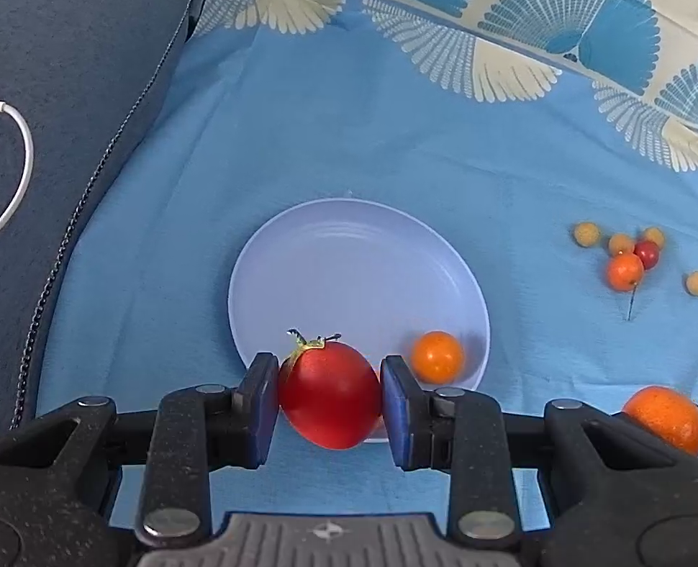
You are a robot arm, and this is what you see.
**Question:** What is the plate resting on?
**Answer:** a blue patterned cloth

**Question:** How far do you reckon point 529,203 is from the stem at pixel 631,304, in cm?
**Answer:** 14.4 centimeters

**Question:** Tell which is farther away: point 308,303 or the blue patterned sheet at pixel 348,160.
**Answer:** The blue patterned sheet at pixel 348,160

**Question:** how about the stem at pixel 631,304, is it farther than 20 centimeters from the camera
**Answer:** Yes

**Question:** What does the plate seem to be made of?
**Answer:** smooth plastic, by its look

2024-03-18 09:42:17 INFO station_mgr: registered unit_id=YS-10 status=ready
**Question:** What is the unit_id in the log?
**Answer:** YS-10

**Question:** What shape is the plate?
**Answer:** round

